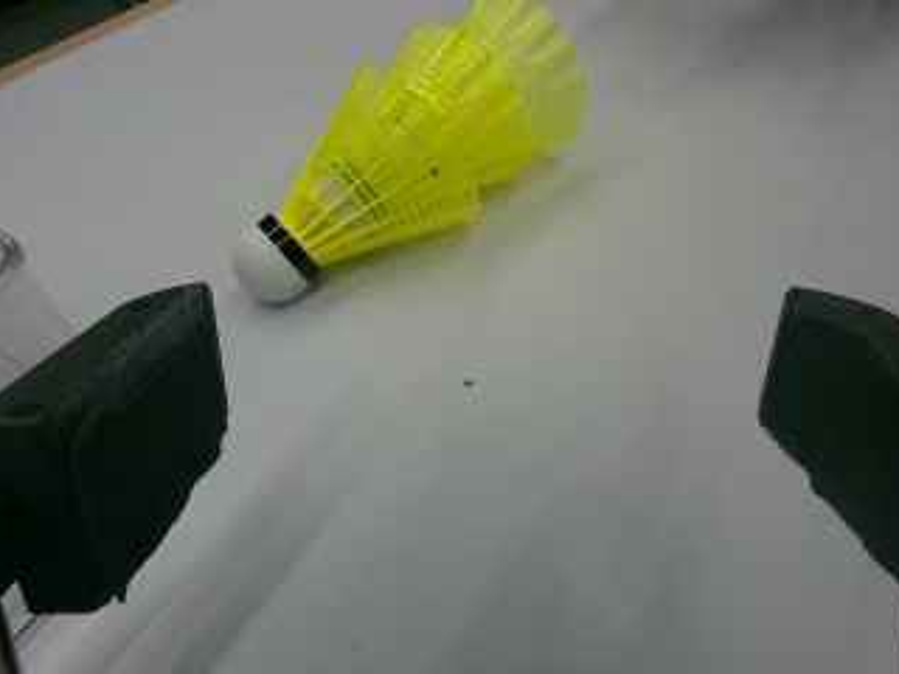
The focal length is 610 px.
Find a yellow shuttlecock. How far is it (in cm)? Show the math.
Position in the image: (442, 124)
Opposite edges: (238, 268), (567, 37)
Span in pixels = √((567 - 238)² + (268 - 37)²) = 402 px
Real span ≈ 14.6 cm
Depth = focal length · real span / span in pixels = 610 · 14.6 / 402 = 22.2 cm
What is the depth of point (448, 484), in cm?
15.9
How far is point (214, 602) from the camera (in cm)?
14.4
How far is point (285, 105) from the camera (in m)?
0.322
